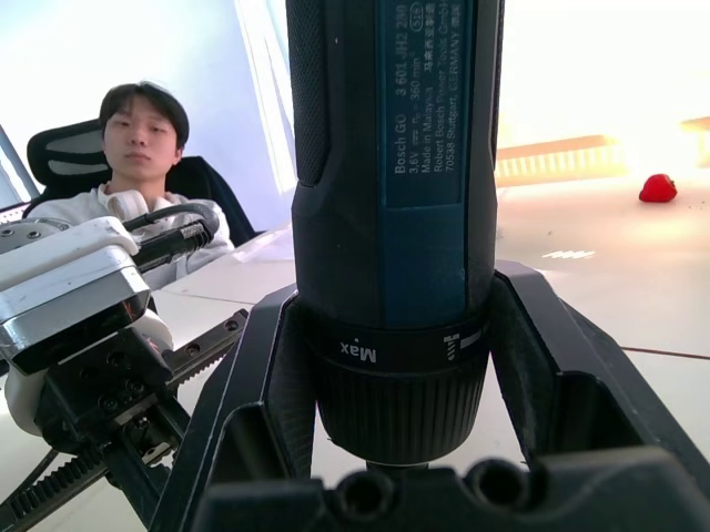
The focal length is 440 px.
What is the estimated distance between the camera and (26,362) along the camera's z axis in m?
0.12

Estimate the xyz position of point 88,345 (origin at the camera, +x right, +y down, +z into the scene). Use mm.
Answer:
(-89, 27, 142)

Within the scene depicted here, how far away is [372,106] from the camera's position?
6.2 cm

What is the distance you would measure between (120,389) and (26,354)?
33mm

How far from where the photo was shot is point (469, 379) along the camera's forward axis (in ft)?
0.27

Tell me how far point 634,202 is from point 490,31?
570 mm

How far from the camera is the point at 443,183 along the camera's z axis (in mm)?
66

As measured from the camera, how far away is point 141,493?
131 mm

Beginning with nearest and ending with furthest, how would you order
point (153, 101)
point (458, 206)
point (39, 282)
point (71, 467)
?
point (458, 206) → point (39, 282) → point (71, 467) → point (153, 101)

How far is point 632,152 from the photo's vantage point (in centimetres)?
44.6

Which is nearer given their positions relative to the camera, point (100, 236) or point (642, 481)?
point (642, 481)

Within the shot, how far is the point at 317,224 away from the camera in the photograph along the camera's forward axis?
0.237 ft

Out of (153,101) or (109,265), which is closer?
(109,265)

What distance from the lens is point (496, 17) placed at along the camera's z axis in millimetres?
63

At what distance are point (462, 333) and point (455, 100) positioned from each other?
0.04 metres

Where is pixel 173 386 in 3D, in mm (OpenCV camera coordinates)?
(-70, 47, 166)

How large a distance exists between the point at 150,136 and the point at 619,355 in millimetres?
1087

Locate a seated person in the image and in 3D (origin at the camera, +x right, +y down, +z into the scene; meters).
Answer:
(131, 165), at (-0.504, -0.220, 0.967)
